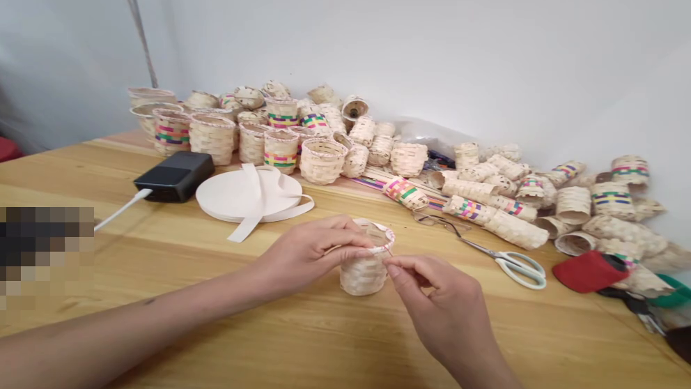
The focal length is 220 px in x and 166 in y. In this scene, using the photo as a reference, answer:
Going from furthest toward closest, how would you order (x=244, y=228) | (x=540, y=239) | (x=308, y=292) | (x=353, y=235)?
1. (x=540, y=239)
2. (x=244, y=228)
3. (x=308, y=292)
4. (x=353, y=235)

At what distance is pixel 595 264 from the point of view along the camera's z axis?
31.4 centimetres

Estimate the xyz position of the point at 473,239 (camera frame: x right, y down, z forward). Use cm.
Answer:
(26.2, 12.2, 41.7)

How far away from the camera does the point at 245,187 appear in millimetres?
405

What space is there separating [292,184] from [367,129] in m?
0.283

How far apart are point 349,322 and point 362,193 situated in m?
0.319

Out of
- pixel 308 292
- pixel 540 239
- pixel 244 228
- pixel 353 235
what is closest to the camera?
pixel 353 235

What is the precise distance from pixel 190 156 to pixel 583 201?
81.1 cm

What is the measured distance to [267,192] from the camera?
410 mm

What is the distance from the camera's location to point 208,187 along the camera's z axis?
403mm

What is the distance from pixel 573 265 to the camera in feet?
1.112

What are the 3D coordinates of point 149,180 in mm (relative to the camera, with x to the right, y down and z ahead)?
(-282, -28, 367)

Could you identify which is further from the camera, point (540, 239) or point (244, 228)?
point (540, 239)

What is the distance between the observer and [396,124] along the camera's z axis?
2.323 ft

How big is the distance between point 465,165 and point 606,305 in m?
0.460

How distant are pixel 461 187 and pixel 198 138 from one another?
54.6 cm

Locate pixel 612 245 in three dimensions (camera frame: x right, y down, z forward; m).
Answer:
(0.509, 0.128, 0.352)

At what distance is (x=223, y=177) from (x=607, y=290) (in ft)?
2.466

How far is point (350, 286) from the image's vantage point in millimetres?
275

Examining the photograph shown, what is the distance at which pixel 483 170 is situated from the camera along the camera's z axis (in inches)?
19.97

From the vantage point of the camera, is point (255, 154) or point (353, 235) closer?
point (353, 235)

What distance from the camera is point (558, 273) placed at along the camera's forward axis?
0.357 meters

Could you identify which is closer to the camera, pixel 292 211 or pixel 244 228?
pixel 244 228
